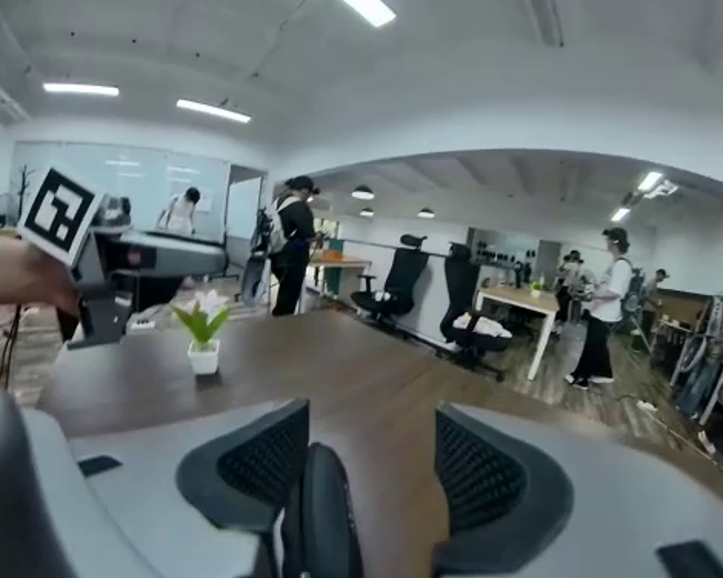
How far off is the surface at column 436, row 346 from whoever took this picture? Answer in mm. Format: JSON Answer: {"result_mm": 2346}
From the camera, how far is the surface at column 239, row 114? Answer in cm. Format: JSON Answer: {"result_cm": 304}
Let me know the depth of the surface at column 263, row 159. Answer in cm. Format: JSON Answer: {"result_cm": 461}
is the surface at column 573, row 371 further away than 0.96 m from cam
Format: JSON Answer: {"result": true}
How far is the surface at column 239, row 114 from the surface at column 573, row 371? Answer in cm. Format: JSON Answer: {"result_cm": 603}
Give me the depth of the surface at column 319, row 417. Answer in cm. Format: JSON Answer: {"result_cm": 33}
